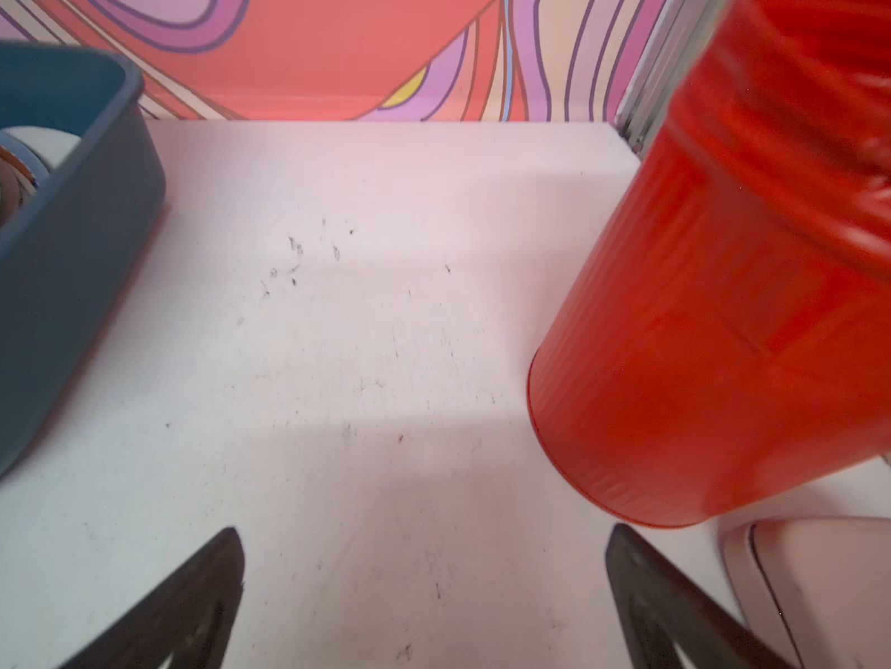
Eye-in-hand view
Measured left/right from the fingertips, the pale pink lidded case at pixel 850,591 sits 0.15 m right.
Between the red cup at pixel 750,319 and the box at pixel 28,348, the end effector is closest to the red cup.
Counting only the direction the gripper points, the pale pink lidded case at pixel 850,591 is ahead of the jaw tips by 0.02 m.
On the wrist cam picture, the pale pink lidded case at pixel 850,591 is away from where the fingers aim, vertically, by 0.05 m down.
